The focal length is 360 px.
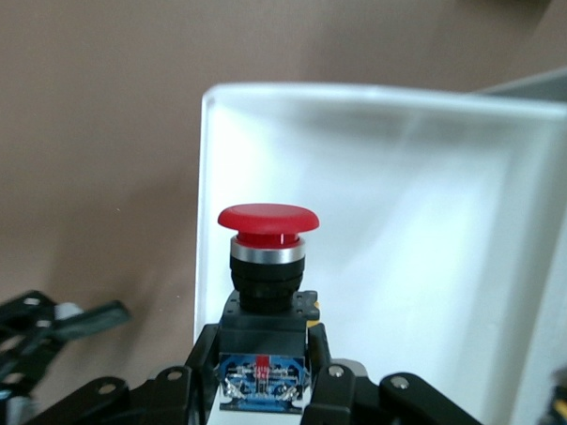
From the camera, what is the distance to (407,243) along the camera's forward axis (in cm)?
21.4

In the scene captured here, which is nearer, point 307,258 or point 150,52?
point 307,258

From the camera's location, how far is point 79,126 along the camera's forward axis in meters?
0.349

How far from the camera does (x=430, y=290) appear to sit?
224mm

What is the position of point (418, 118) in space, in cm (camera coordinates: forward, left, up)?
(19.4, -7.3, 5.1)

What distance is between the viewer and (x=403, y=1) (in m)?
0.324

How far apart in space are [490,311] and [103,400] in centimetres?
22.5

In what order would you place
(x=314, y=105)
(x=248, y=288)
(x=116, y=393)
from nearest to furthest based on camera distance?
1. (x=116, y=393)
2. (x=248, y=288)
3. (x=314, y=105)

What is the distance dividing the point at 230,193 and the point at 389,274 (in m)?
0.107

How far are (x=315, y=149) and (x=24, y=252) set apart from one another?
0.350 m

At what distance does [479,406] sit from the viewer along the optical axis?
0.260 metres

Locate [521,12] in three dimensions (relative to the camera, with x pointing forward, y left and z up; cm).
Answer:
(32.5, -21.8, 18.3)

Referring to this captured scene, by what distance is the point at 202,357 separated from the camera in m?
0.130

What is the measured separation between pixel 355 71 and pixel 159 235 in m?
0.253

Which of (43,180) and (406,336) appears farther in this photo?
(43,180)

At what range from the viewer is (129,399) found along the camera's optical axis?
11.2 cm

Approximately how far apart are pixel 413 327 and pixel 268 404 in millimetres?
132

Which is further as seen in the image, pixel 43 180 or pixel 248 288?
pixel 43 180

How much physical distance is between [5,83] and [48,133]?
0.057m

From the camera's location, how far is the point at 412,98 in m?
0.195

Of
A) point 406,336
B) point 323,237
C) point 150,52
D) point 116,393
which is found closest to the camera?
point 116,393

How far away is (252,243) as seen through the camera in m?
0.135

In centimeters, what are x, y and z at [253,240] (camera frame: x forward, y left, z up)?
(13.5, 1.1, -1.0)
